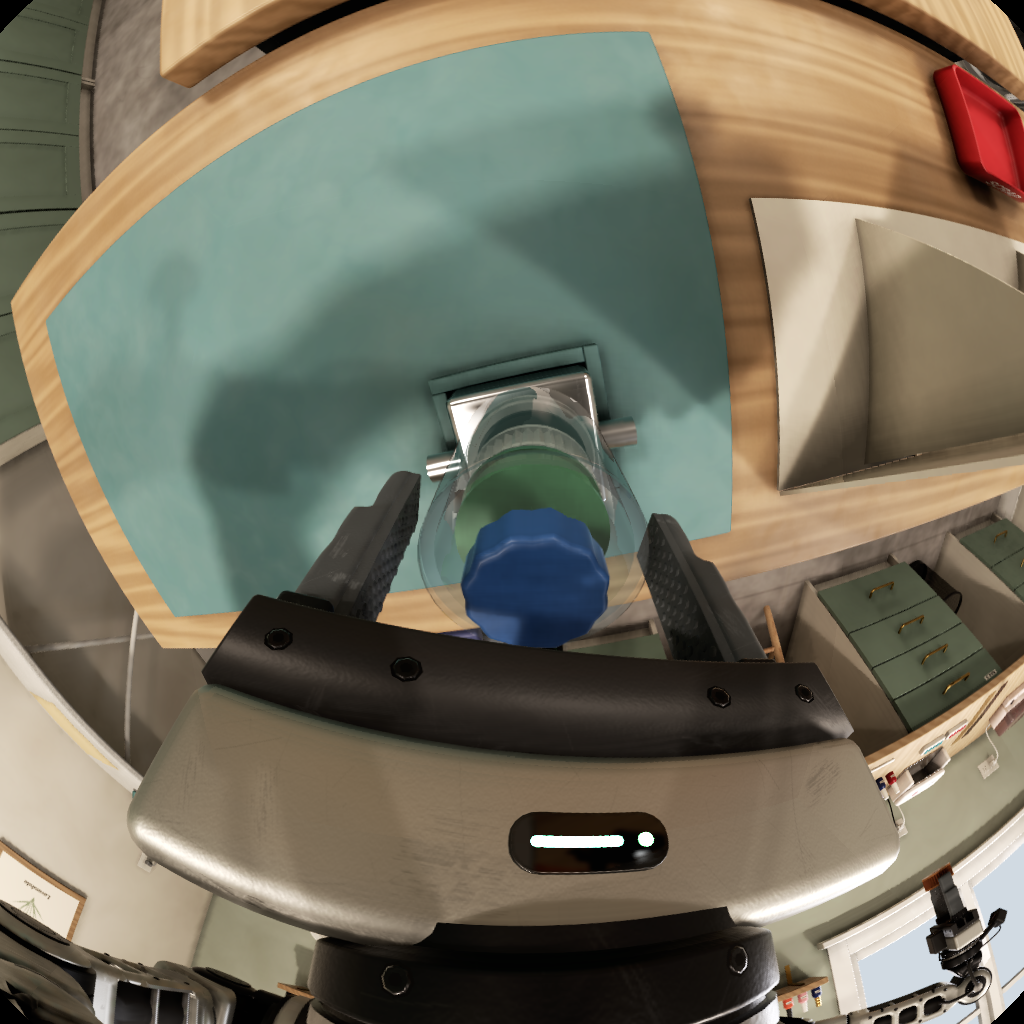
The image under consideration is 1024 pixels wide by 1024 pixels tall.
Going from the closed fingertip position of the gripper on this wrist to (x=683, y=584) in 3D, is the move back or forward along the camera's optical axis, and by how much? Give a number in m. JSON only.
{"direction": "back", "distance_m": 0.037}

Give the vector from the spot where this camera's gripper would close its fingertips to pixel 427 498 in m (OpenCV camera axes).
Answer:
(-0.059, -0.010, 0.098)

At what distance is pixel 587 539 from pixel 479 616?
0.120 feet

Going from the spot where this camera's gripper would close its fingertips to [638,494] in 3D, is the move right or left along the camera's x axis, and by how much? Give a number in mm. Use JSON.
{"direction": "right", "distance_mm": 67}

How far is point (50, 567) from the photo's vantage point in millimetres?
841

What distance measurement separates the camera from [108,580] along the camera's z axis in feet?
3.640

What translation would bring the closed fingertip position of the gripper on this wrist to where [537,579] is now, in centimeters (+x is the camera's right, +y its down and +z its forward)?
(-0.2, 1.6, -4.5)

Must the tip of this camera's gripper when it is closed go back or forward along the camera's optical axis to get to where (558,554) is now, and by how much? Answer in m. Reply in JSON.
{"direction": "back", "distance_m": 0.049}

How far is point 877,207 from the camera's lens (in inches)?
5.86

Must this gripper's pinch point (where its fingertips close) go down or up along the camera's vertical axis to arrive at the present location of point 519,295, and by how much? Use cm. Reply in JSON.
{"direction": "up", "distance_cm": 11.1}

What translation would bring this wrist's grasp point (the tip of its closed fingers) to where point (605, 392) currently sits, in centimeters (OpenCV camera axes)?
(4.0, -6.4, 5.7)

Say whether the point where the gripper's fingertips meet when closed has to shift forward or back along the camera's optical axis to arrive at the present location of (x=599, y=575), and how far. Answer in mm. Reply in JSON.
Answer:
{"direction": "back", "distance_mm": 46}

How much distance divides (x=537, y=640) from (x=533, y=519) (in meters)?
0.036

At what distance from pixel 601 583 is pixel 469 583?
0.035m

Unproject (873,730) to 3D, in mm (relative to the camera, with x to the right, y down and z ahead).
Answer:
(1149, 694, 863)

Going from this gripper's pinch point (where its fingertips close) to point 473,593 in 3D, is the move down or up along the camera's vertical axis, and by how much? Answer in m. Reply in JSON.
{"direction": "down", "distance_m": 0.020}

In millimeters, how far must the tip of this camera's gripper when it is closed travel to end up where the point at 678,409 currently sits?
123

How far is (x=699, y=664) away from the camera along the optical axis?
0.218 feet

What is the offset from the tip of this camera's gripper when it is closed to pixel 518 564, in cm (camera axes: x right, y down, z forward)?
(-0.7, 1.1, -4.7)

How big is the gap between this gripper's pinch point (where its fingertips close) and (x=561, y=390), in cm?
7.3
